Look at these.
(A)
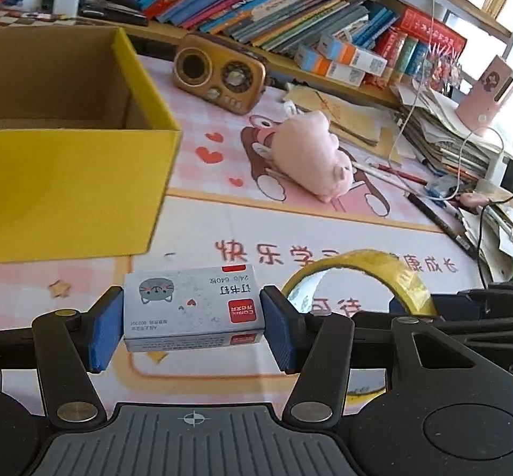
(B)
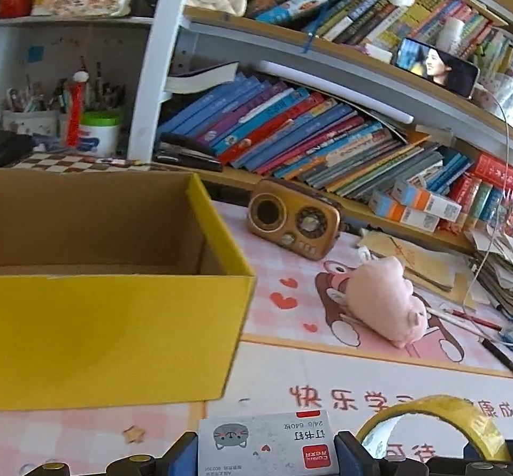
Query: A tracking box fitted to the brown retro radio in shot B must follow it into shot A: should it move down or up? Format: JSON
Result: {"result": "up"}
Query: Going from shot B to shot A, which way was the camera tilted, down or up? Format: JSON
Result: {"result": "down"}
